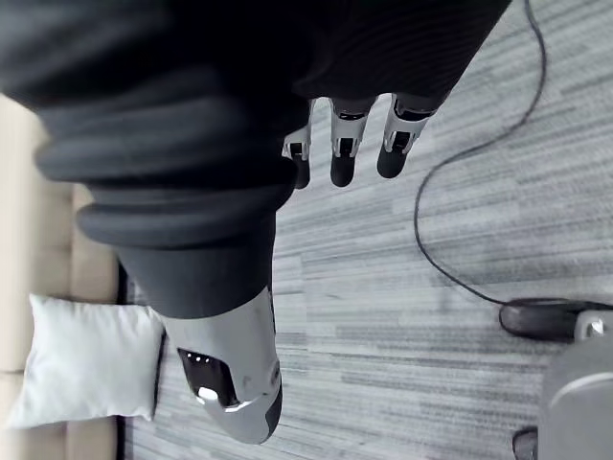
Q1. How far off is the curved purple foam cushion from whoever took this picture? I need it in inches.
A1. not visible

